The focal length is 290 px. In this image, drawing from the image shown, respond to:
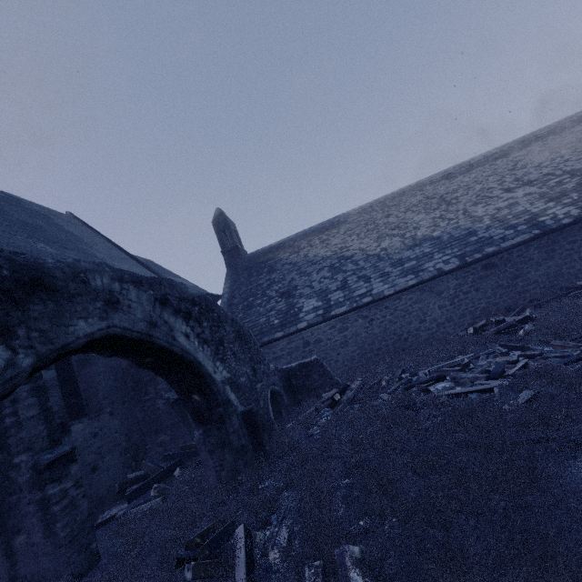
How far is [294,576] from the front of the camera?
121 inches

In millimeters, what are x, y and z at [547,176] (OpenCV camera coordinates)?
(12801, -5687, 14500)

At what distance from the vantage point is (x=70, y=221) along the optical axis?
15.3 meters

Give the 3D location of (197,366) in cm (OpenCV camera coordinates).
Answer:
(-192, 157, 600)

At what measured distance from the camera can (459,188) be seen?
16859mm

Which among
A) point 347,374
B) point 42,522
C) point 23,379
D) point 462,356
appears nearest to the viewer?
point 23,379

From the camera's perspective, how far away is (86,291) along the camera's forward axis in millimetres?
4160

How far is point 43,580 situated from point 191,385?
4.01 metres

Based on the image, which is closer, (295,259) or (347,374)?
(347,374)

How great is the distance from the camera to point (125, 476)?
847 centimetres

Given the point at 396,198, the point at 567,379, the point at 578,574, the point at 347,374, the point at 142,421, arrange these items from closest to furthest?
the point at 578,574, the point at 567,379, the point at 142,421, the point at 347,374, the point at 396,198

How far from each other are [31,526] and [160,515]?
2171 mm

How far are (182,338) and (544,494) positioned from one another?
18.5 feet

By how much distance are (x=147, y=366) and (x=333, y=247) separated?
43.1 ft

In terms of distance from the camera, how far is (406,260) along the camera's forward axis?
1369cm

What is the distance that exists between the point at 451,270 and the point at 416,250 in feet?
7.05

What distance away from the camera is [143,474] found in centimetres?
863

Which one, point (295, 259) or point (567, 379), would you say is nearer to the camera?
point (567, 379)

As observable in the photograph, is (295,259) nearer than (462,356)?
No

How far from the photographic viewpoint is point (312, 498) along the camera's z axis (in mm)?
4301

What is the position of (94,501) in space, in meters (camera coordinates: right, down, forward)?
(-4.99, 5.33, 7.37)

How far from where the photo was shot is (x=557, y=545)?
2.41m

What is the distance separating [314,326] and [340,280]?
9.45 feet
